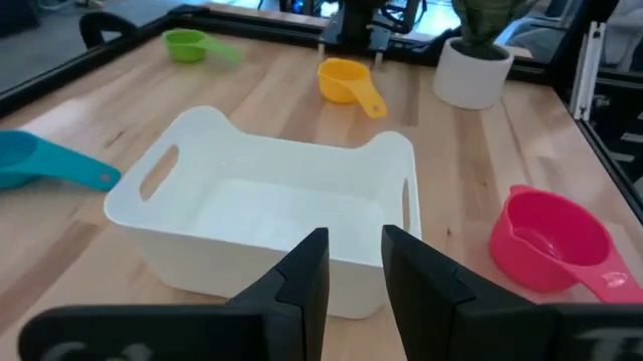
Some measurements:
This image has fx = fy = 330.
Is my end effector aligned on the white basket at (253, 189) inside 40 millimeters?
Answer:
No.
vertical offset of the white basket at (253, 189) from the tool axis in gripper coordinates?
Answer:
Down by 67 millimeters.
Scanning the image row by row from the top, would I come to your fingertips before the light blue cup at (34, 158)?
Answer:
No.
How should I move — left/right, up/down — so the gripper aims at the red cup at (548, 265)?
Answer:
Right by 165 millimeters / down by 91 millimeters.
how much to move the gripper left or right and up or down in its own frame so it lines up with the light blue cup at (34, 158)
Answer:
Left by 289 millimeters / down by 27 millimeters.
